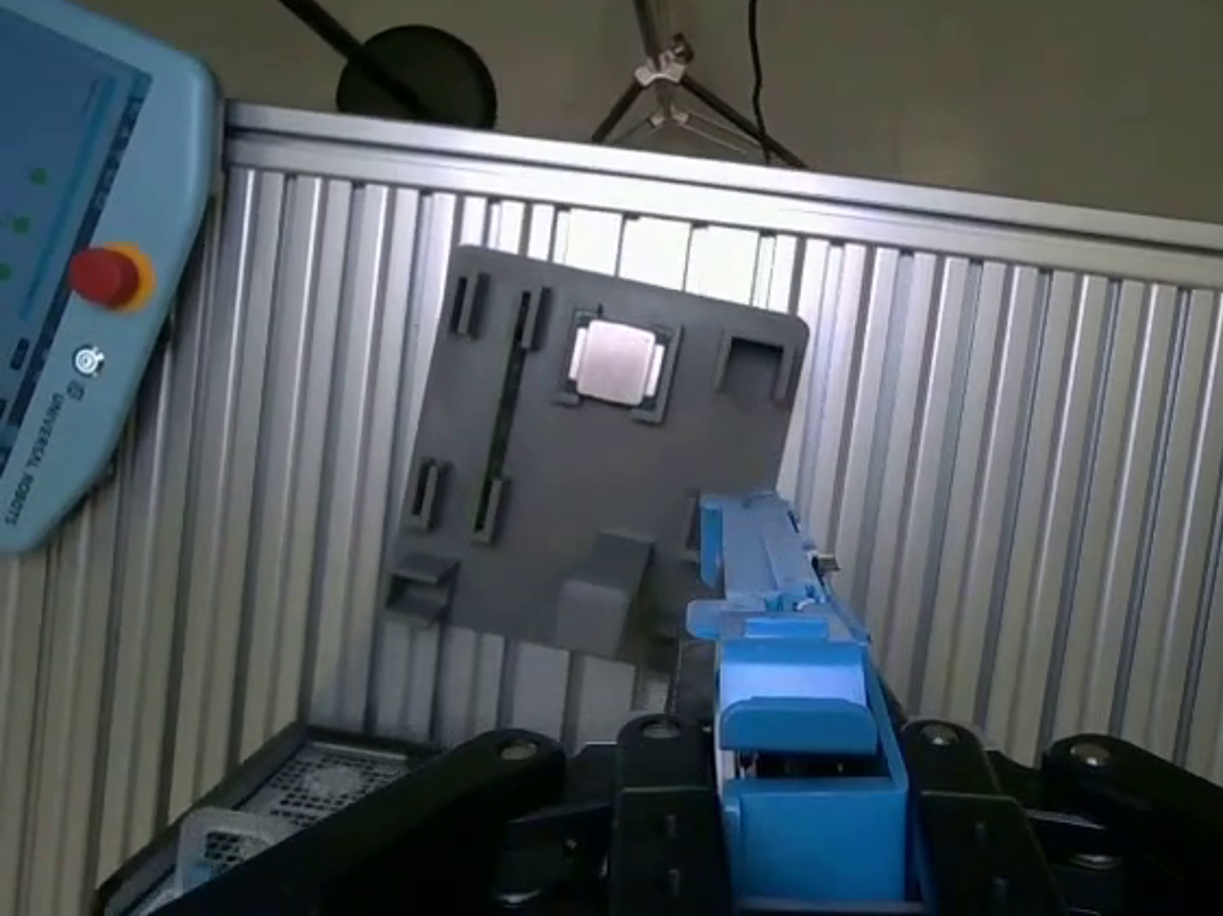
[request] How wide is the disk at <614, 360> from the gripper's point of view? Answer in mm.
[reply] 51 mm.
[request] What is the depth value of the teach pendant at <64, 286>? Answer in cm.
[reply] 46.6 cm.
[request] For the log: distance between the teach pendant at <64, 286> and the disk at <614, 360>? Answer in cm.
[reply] 30.4 cm.
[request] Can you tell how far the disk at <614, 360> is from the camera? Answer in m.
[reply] 0.479 m.
